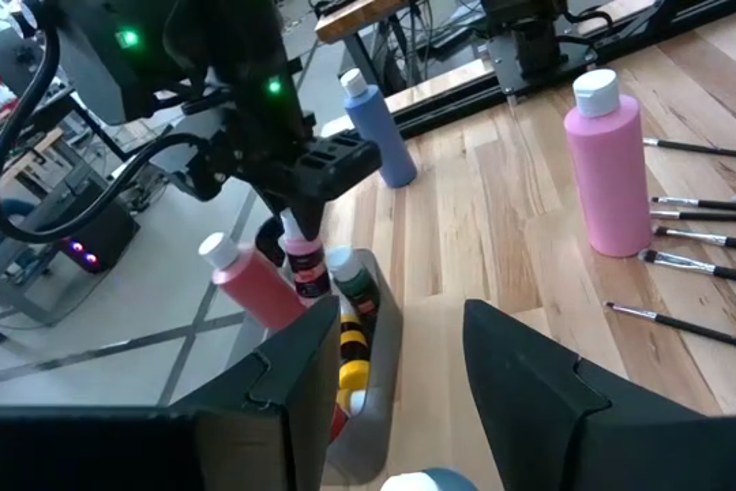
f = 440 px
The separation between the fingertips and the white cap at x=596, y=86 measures 0.275 meters.
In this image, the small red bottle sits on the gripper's left.
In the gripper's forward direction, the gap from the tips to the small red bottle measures 0.255 meters.
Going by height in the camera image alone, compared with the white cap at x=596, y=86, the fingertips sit lower.
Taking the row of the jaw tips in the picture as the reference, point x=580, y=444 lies below it.
